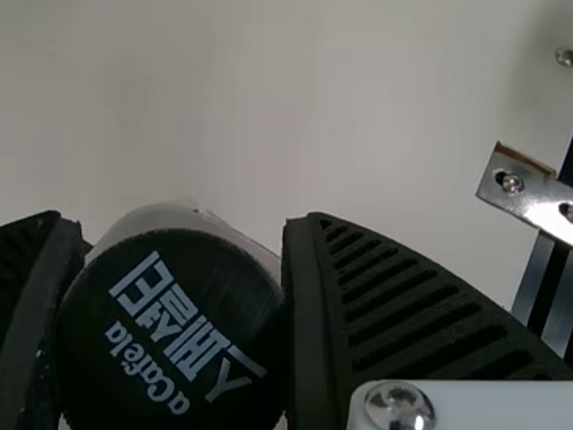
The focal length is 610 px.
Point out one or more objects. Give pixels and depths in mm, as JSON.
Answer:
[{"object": "black cap", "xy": [170, 357], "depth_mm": 96}]

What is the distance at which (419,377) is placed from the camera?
85 mm

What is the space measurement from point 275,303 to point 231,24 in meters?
0.29

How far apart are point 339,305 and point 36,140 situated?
0.878 ft

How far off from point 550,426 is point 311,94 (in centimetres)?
29.8

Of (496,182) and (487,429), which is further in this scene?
(496,182)

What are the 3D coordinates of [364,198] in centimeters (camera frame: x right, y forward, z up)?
(4.2, 34.2, 0.9)

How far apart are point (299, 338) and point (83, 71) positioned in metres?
0.28

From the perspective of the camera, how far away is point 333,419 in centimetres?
7.8

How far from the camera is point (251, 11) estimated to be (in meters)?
0.36

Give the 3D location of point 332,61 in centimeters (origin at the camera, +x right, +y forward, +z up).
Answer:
(2.7, 36.3, 9.1)

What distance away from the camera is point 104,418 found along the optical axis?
0.10 meters

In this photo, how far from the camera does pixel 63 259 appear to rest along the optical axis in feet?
0.34

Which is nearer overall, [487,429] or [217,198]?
[487,429]

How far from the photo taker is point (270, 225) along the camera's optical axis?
328 millimetres

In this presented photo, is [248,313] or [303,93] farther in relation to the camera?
[303,93]

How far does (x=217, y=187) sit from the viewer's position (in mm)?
328

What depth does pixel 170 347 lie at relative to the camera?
0.10 metres
